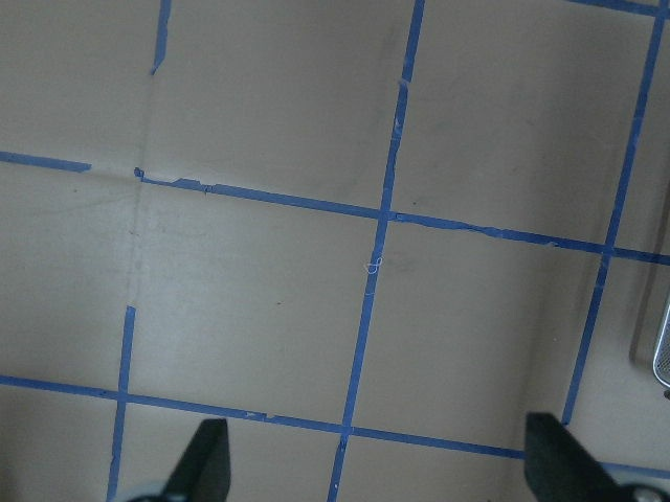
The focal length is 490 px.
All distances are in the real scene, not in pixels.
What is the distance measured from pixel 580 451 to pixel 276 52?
44.9cm

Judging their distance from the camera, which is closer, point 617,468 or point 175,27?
point 175,27

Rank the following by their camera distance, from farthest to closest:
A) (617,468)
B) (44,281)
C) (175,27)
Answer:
1. (617,468)
2. (44,281)
3. (175,27)

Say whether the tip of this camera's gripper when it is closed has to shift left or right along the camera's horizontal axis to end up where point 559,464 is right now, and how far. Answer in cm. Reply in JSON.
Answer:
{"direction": "right", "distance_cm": 4.4}

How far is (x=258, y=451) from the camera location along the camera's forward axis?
53.8 cm

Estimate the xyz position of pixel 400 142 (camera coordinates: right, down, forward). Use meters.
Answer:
(0.064, -0.109, 0.491)

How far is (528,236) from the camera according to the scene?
50.5 centimetres

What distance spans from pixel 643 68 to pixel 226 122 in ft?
1.372

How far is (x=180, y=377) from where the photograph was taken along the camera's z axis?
0.525m

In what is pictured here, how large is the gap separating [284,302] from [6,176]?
0.310 meters

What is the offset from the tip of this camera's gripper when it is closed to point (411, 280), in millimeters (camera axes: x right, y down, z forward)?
(67, -26, 351)

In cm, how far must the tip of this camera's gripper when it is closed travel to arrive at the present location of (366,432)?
40.2

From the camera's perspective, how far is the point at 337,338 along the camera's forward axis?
52.0cm

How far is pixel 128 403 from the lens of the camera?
0.529 metres

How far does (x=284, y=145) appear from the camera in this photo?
1.609ft

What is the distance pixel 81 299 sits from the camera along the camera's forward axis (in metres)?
0.512

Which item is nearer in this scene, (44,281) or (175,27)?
(175,27)

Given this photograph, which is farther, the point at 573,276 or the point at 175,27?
the point at 573,276

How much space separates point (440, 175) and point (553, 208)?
0.401ft

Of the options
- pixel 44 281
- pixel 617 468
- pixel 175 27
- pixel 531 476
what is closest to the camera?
pixel 531 476

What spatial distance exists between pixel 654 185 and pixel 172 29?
0.509 metres

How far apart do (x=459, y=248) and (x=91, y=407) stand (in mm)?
431

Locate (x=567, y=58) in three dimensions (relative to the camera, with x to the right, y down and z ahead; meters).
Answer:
(0.228, -0.191, 0.479)

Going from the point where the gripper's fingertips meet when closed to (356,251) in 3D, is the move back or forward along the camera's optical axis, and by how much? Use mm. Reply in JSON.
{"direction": "forward", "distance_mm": 346}

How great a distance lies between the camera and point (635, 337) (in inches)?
20.54

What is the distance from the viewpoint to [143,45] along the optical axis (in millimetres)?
475

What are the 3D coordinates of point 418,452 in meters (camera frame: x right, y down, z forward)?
(0.090, 0.223, 0.539)
